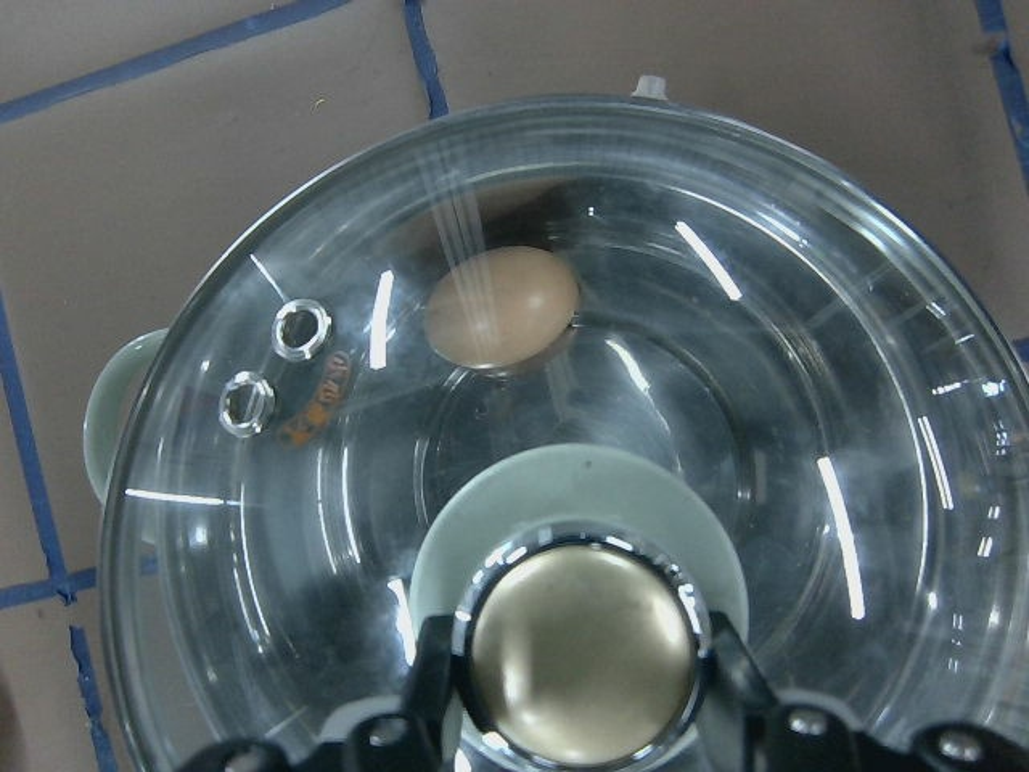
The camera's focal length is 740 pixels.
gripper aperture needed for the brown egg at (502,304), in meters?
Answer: 0.055 m.
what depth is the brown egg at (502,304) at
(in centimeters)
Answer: 26.0 cm.
